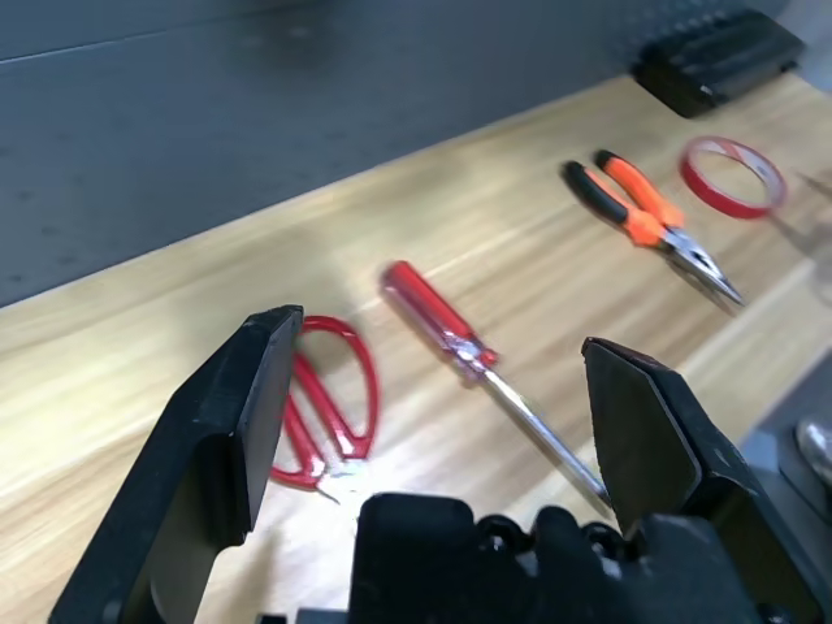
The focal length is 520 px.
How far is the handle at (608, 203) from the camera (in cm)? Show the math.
Real size: about 8.9 cm
Edge pixels: (563, 171), (660, 241)
Apparent size = sqrt((660 - 563)^2 + (241 - 171)^2) = 120 px
Depth = focal length * real size / apparent size = 520 * 8.9 / 120 = 38.6 cm
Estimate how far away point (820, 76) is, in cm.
50.9
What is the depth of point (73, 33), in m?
0.195
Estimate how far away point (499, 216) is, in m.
0.363
